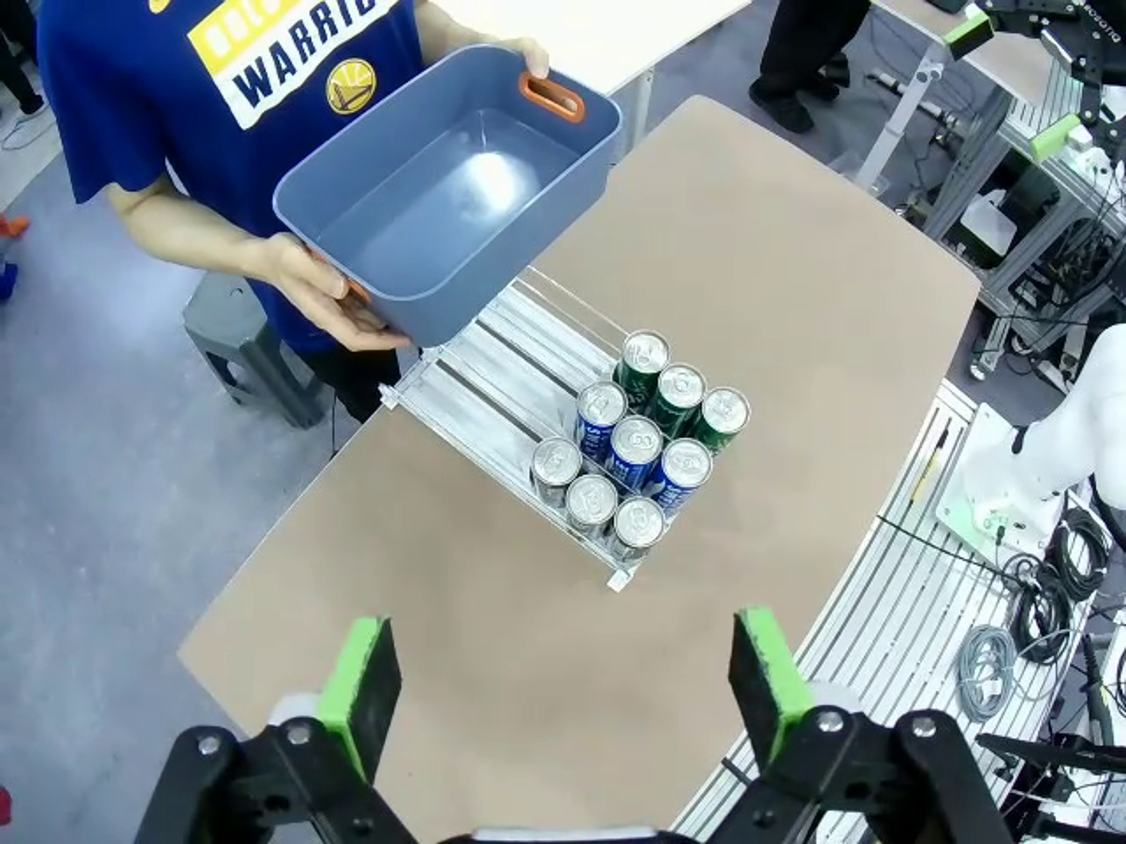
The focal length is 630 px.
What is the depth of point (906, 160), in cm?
212.4
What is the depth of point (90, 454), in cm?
164.9
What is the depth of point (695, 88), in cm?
217.2
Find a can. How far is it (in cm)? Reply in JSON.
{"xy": [636, 443], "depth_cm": 62.7}
